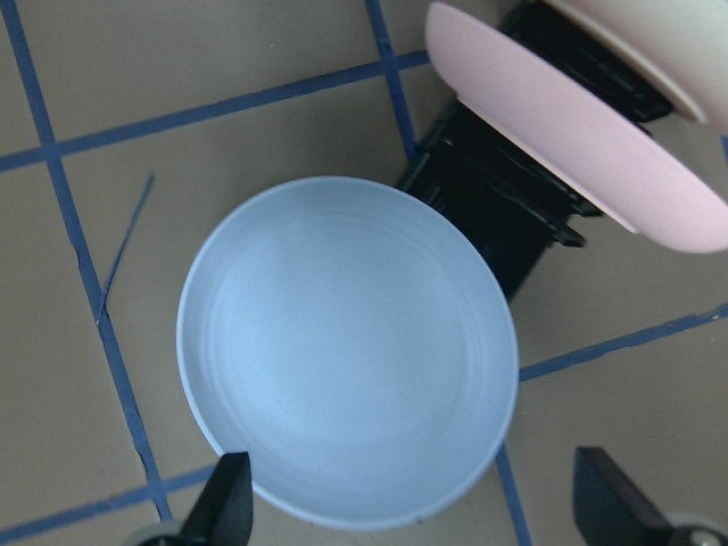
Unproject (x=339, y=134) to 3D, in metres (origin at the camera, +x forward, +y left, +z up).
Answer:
(0.363, 0.023, 0.094)

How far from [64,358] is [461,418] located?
26.8 centimetres

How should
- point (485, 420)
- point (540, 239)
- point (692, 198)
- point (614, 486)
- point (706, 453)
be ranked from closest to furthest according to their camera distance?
1. point (614, 486)
2. point (692, 198)
3. point (485, 420)
4. point (540, 239)
5. point (706, 453)

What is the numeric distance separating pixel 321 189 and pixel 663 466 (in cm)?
33.4

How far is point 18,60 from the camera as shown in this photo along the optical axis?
33.8 cm

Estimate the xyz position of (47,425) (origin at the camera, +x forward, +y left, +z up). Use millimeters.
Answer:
(360, 221, -104)

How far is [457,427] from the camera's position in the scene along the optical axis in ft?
1.147

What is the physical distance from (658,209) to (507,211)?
0.146 m

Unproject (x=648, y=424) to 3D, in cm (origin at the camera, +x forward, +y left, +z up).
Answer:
(40.4, -21.0, -11.6)

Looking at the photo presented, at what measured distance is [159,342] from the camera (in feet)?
1.186

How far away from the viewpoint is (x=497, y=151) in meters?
0.345

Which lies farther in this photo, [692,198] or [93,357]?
[93,357]

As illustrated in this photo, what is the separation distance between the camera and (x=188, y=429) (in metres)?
0.369

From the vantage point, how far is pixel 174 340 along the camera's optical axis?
1.188ft

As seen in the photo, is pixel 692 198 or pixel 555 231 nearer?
pixel 692 198

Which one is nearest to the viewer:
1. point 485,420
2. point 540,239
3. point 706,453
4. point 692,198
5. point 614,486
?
point 614,486

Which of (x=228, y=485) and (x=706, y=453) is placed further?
(x=706, y=453)

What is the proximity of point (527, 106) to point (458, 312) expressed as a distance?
6.39 inches

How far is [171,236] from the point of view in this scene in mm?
356

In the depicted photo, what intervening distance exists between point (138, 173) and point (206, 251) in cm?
7.8

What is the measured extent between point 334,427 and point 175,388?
0.113 metres

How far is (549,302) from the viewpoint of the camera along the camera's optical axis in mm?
389

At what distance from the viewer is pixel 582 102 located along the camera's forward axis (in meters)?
0.208
